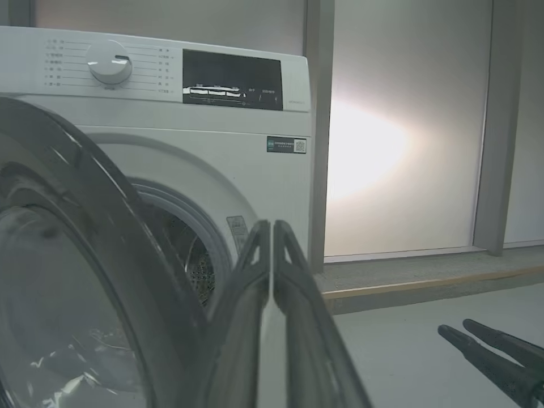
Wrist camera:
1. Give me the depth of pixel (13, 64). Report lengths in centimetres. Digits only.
35.5
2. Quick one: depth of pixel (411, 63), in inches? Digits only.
58.1
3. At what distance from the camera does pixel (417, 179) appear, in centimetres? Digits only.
161.6
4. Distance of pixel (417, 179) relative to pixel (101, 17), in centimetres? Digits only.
179.0
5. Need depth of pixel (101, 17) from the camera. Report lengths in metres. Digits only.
1.168
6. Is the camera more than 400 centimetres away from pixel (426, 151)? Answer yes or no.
no
